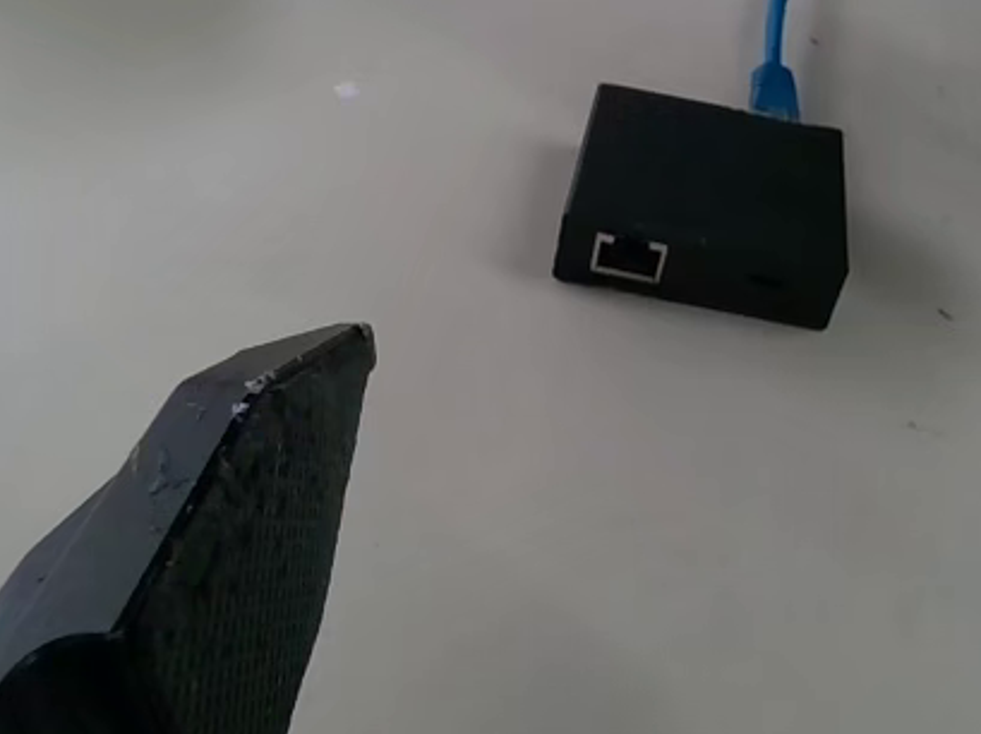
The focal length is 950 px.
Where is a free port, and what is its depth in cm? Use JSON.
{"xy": [622, 255], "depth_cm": 18.0}
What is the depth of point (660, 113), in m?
0.196
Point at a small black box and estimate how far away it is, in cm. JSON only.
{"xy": [701, 205], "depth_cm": 18.0}
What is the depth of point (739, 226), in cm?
17.7
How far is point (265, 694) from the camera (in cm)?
7.2
